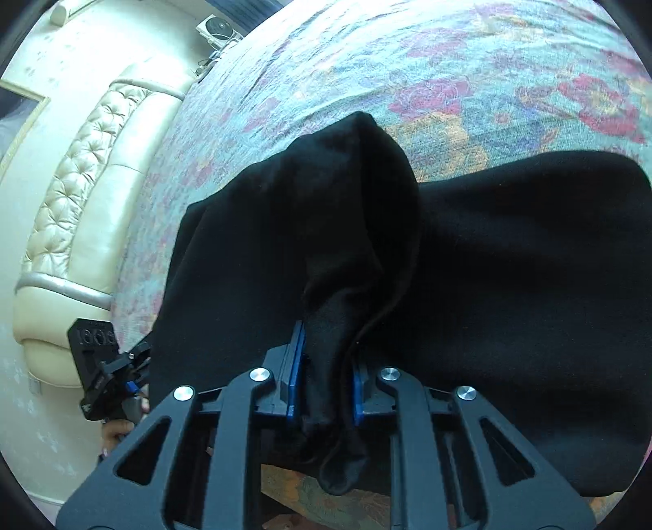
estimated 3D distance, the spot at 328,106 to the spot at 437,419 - 0.262 m
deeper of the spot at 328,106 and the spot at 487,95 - the spot at 328,106
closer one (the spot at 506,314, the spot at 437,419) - the spot at 437,419
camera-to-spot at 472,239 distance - 0.088 m
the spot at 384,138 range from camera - 0.087 m
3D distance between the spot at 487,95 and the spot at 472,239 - 0.127 m
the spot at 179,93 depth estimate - 1.073 m
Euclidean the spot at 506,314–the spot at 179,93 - 1.749 m
